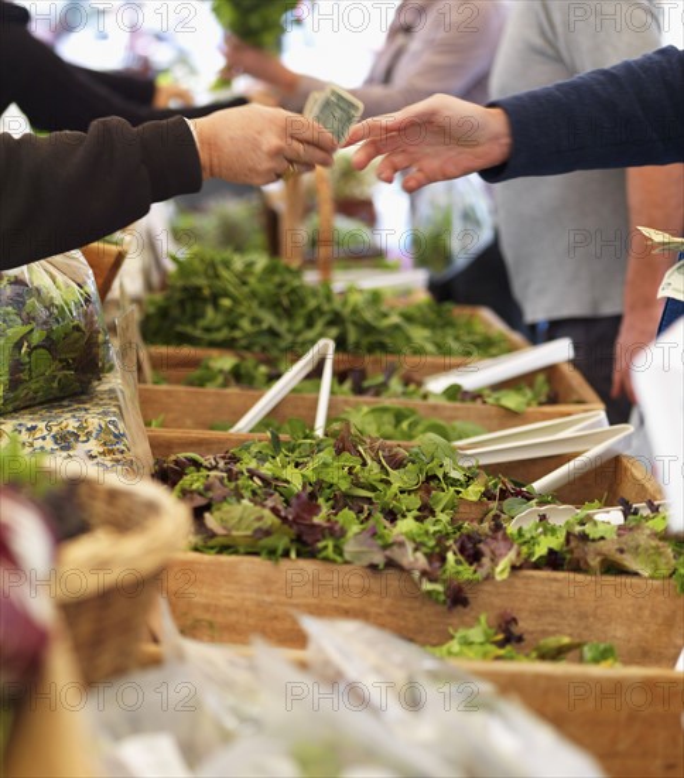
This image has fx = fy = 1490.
Q: depth of the woven basket at column 116, row 570
A rough figure will do.
A: approximately 4 ft
Q: Estimate depth: the leafy greens at column 300, row 313. A rough figure will do.
A: approximately 7 ft
Q: Going by depth from the camera, is the spot at column 177, row 293 the nearer one relative to the wooden crate at column 575, row 494? True or false?
A: false
Q: What's the distance from my viewpoint to the spot at column 181, row 614? A rough figure will do.
A: approximately 5 ft
Q: does the spot at column 346, row 362 sit closer to the lens than the spot at column 276, row 621 does
True or false?
A: false
Q: What's the as-the-crow-flies distance from the leafy greens at column 300, row 313 to the woven basket at column 116, row 570? A rough figure will do.
A: approximately 4 ft
Q: distance from the spot at column 276, row 621 to the spot at column 346, row 362? A rough figure will do.
A: approximately 3 ft
